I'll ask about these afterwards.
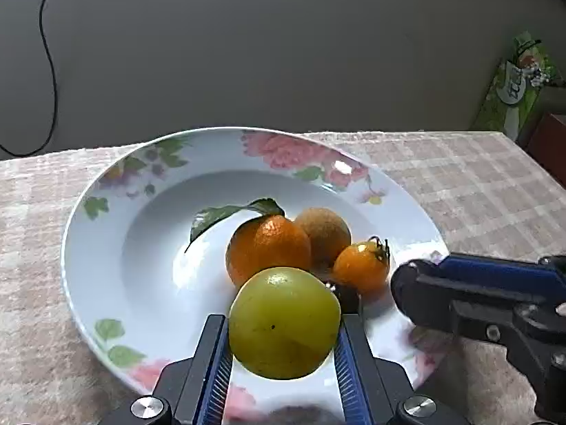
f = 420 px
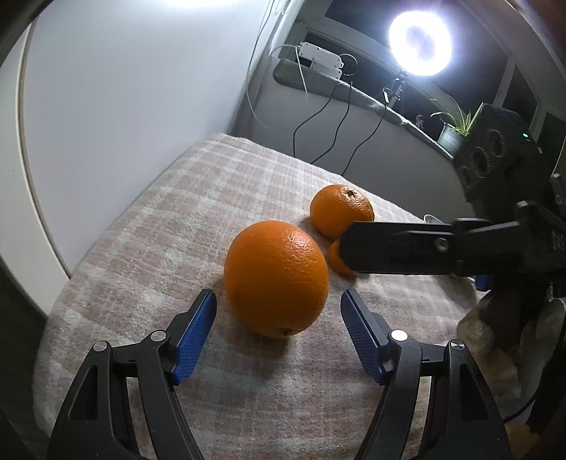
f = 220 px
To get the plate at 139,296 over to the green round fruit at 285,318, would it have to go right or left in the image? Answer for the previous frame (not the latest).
Right
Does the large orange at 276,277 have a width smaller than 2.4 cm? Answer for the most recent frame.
No
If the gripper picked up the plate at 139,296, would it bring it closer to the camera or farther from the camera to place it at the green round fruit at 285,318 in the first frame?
Closer
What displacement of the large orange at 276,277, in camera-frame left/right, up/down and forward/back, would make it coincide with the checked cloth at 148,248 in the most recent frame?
Left 9.7 cm, up 1.0 cm, forward 4.1 cm
